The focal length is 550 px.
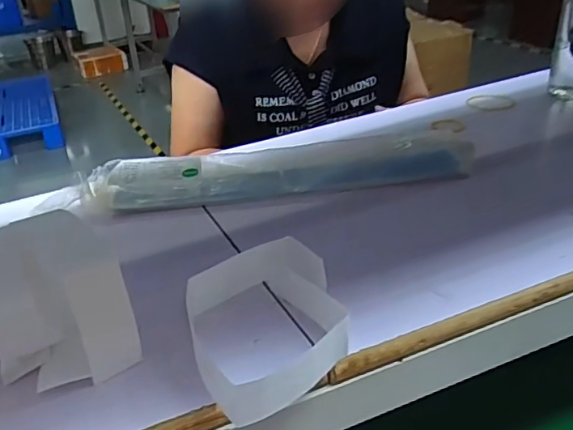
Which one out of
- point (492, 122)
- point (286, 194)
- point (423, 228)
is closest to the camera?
point (423, 228)

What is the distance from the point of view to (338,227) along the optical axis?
42.0 cm

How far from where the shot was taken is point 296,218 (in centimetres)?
43.0

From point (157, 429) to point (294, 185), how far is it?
0.24m

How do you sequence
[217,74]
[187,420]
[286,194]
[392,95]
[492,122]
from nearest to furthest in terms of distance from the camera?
[187,420], [286,194], [492,122], [217,74], [392,95]

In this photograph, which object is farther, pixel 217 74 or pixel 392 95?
pixel 392 95

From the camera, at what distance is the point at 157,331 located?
0.32 metres

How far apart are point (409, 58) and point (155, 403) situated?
2.934 ft

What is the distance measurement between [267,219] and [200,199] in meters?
0.07

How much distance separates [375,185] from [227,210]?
123 mm

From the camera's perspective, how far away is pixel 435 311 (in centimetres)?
32.7

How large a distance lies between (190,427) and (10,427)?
0.317ft

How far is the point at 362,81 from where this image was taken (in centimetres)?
98.6

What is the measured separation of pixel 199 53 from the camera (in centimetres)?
91.4

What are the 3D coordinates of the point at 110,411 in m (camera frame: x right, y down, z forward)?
(-0.094, 0.106, 0.286)

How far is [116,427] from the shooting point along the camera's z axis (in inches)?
11.08

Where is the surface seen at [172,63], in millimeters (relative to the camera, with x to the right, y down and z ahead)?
(-198, -263, 948)

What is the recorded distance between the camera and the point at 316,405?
341mm

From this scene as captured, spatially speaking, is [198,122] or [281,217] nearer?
[281,217]

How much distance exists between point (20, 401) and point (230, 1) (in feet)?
2.40

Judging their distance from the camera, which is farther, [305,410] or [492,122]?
[492,122]

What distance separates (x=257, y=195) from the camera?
1.514 ft

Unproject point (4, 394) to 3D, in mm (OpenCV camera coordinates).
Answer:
(-155, 99, 286)
